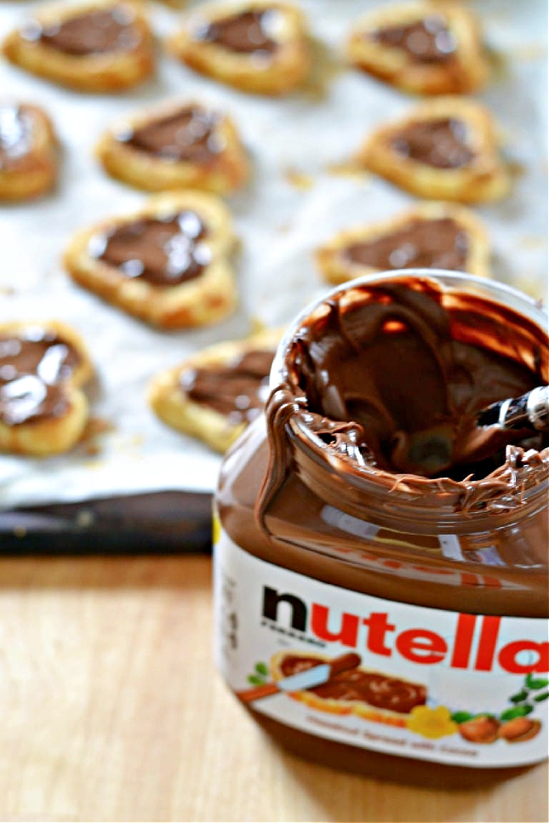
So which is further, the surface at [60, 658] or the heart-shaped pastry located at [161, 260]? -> Of the surface at [60, 658] and the heart-shaped pastry located at [161, 260], the more distant from the viewpoint is the heart-shaped pastry located at [161, 260].
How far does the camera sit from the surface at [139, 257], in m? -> Relative to the camera, the surface at [139, 257] sits at a depth of 0.627 metres.
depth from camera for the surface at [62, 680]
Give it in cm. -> The surface at [62, 680] has a depth from the camera of 50.0 centimetres.
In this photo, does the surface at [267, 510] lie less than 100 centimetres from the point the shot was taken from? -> Yes.
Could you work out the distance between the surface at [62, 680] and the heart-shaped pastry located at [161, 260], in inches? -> Measured point to point, the surface at [62, 680] and the heart-shaped pastry located at [161, 260] are 7.6 inches apart.
